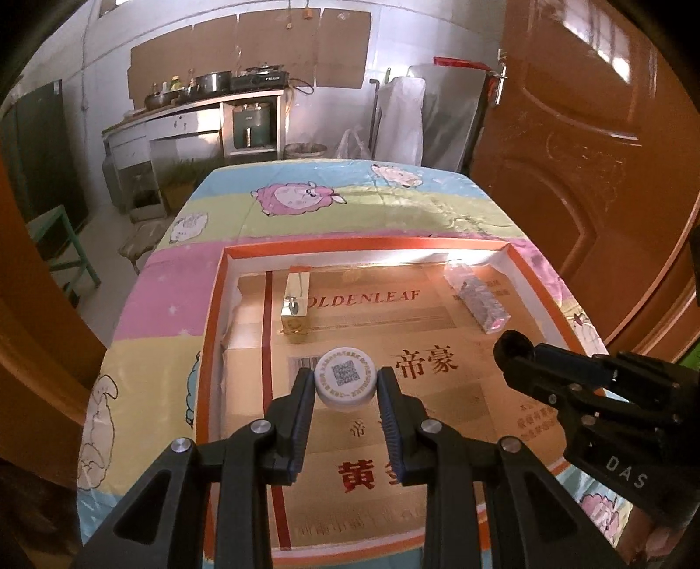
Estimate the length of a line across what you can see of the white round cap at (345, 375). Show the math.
True size ~ 2.9 cm
Edge pixels: (345, 347), (345, 410)
Apparent size = 410 - 347 = 63 px
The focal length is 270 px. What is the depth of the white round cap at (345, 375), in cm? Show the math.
Distance from the camera = focal length * true size / apparent size = 270 * 2.9 / 63 = 12.4 cm
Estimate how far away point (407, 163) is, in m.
1.209
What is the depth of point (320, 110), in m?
1.499
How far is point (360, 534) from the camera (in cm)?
11.1
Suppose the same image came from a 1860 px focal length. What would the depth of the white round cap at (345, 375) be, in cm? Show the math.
Distance from the camera = focal length * true size / apparent size = 1860 * 2.9 / 63 = 85.6 cm
